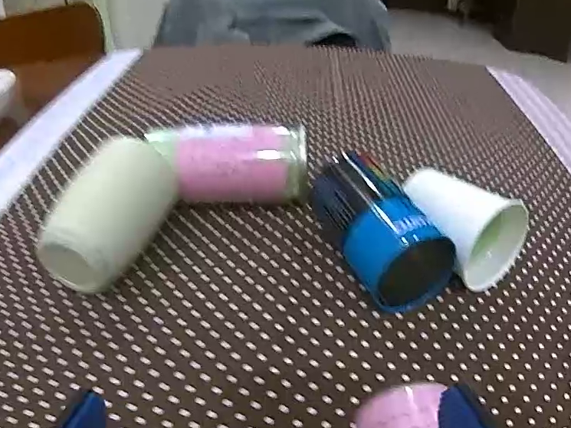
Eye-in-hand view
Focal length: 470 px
If you cut the photo vertically between the white paper cup located at (473, 224) and the pink jar located at (234, 162), would the pink jar located at (234, 162) be on the right-hand piece? Answer: No
When pixel columns are numbered from the right, which object has the smaller column index, the pink jar located at (234, 162) or the pale green cup located at (105, 224)? Answer: The pink jar
If a robot misplaced the blue can located at (385, 235) onto the pale green cup located at (105, 224)'s location, which direction in the image fixes it, right or left? Answer: Right
After the wrist spins the camera 360 degrees about its viewing axis, where does the blue can located at (385, 235) appear, right or left? Answer: Right
To get the white paper cup located at (473, 224) centred in the shot as soon as possible, should the camera turn right or left? Answer: Right
